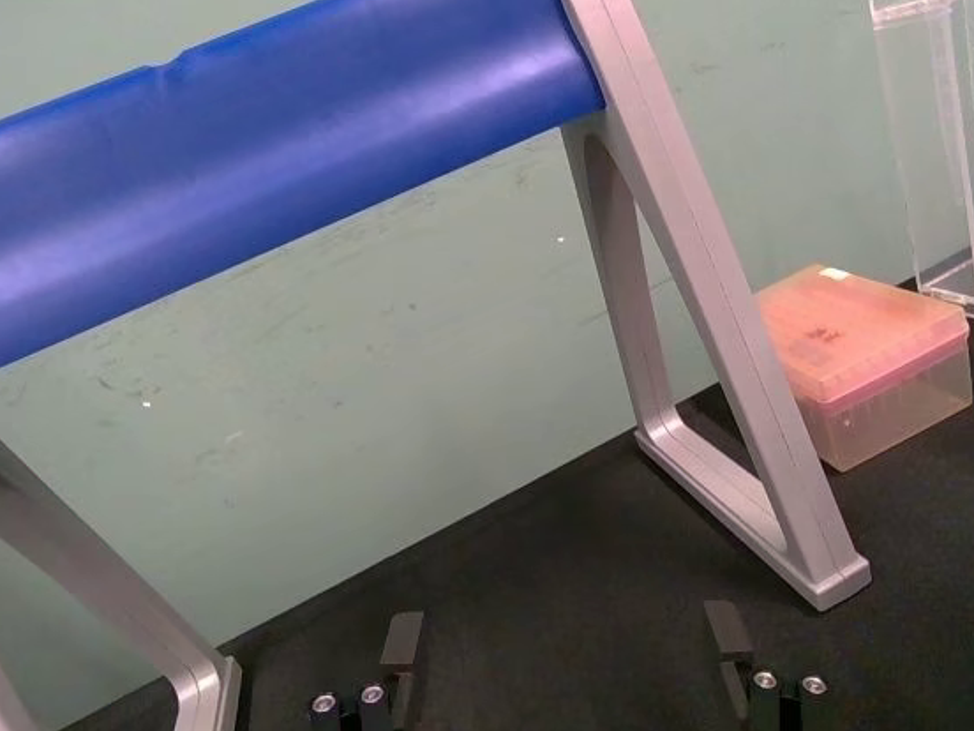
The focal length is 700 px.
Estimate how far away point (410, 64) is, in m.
0.219
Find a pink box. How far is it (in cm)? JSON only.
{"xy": [869, 357], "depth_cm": 29.6}
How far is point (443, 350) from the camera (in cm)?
67.1
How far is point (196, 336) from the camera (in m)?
0.602
